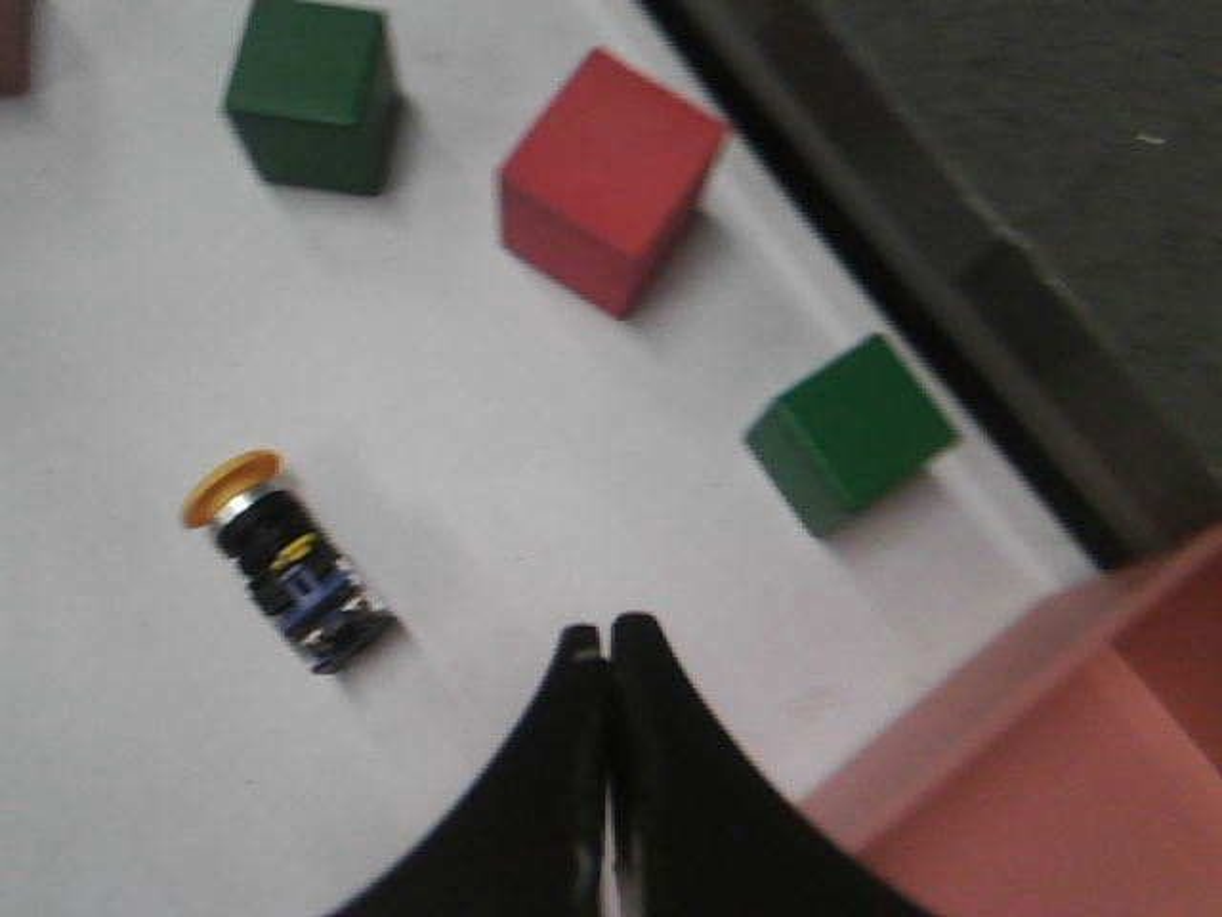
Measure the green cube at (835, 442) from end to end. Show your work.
Actual span ≈ 6.2 cm
Edge pixels: (777, 484), (917, 384)
Span in the image = √((917 − 777)² + (484 − 384)²) = 172 px
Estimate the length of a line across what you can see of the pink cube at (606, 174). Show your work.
Actual span ≈ 8.0 cm
Edge pixels: (547, 272), (660, 86)
Span in the image = √((660 − 547)² + (272 − 86)²) = 218 px
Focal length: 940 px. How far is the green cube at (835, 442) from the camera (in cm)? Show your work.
Depth = focal length × actual span ÷ span in the image = 940 × 6.2 ÷ 172 = 33.9 cm
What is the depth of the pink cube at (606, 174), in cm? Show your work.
Depth = focal length × actual span ÷ span in the image = 940 × 8.0 ÷ 218 = 34.5 cm
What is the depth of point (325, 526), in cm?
35.1
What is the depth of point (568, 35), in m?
0.40
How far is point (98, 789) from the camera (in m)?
0.32
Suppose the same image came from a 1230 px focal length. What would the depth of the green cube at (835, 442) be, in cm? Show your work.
Depth = focal length × actual span ÷ span in the image = 1230 × 6.2 ÷ 172 = 44.3 cm
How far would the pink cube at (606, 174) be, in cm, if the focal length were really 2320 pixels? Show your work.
Depth = focal length × actual span ÷ span in the image = 2320 × 8.0 ÷ 218 = 85.1 cm
